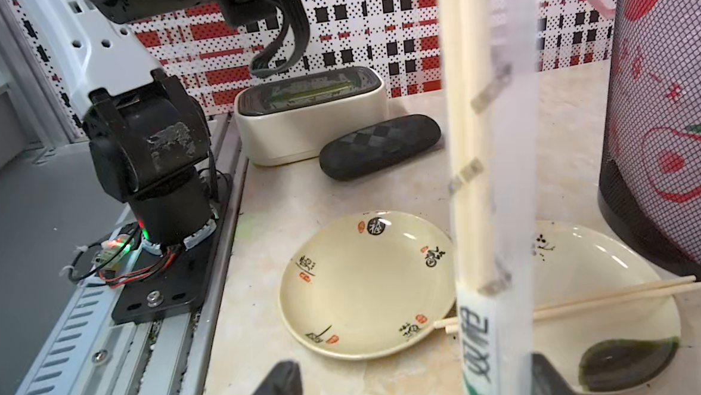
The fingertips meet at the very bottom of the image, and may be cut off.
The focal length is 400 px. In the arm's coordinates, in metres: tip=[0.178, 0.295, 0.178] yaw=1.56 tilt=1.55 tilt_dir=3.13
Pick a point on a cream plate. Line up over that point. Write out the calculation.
Cream plate: pixel (591, 259)
Going straight down, the gripper lands: below the picture
Gap right in the picture ≈ 0.152 m
Gap up in the picture ≈ 0.211 m
Picture right, in the arm's axes = (cos(yaw), sin(yaw)) = (cos(1.56), sin(1.56)) = (0.011, 1.000)
Picture up, in the arm's axes = (-sin(yaw), cos(yaw)) = (-1.000, 0.011)
Move = gap right × picture right + gap up × picture up = 0.152 × (0.011, 1.000) + 0.211 × (-1.000, 0.011) = (-0.209, 0.154) m
New position = tip + move = (0.178, 0.295) + (-0.209, 0.154) = (-0.031, 0.449) m
Distance to move = √((-0.209)² + 0.154²) = 0.260 m
Lined up already (within 0.02 m)? 0.260 ≥ 0.02, so no
